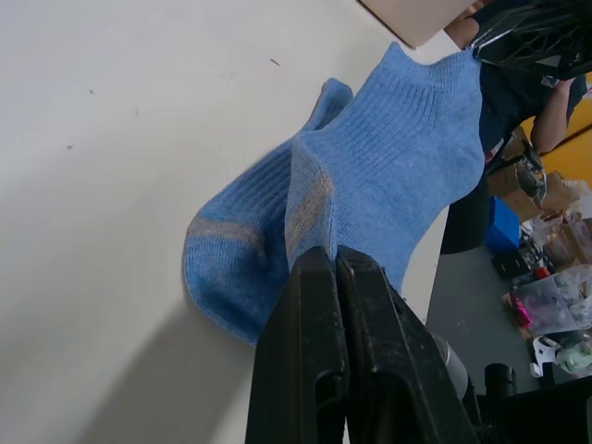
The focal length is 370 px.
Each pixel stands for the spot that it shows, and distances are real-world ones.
Euclidean the point at (189, 125)–the point at (370, 326): 5 in
the point at (232, 295) camera distance: 5 in
far object the point at (189, 125) vs the point at (370, 326): the point at (189, 125)
closer: the point at (162, 278) or the point at (356, 19): the point at (162, 278)
3D dist the point at (162, 278) to the point at (232, 295): 1 in
camera-nearest of the point at (238, 245) and the point at (188, 314): the point at (188, 314)
